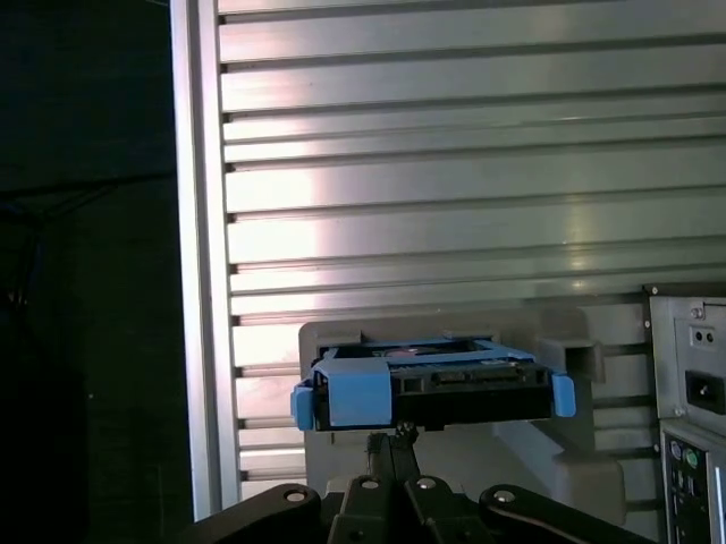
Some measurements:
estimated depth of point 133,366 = 1.125 m
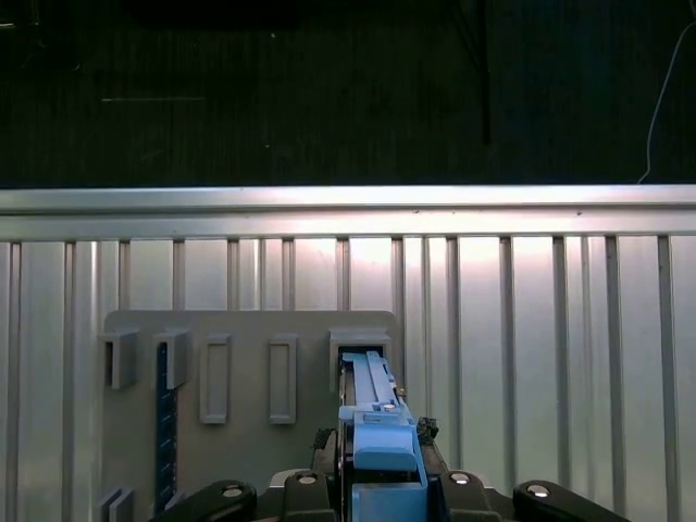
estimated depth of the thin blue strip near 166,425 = 0.284 m
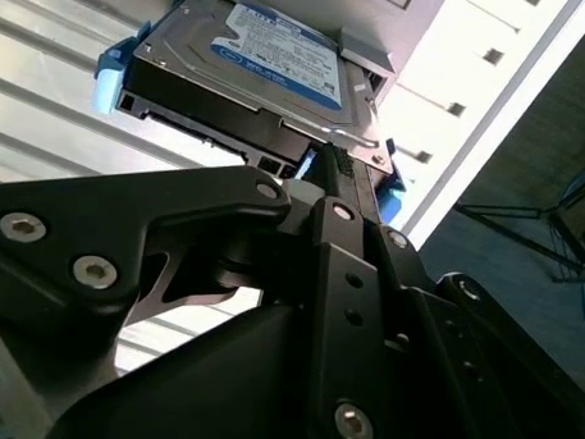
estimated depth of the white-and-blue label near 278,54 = 0.229 m
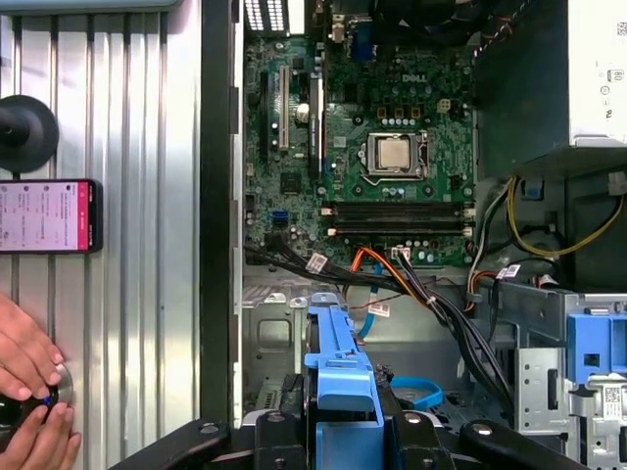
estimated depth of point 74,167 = 0.421 m
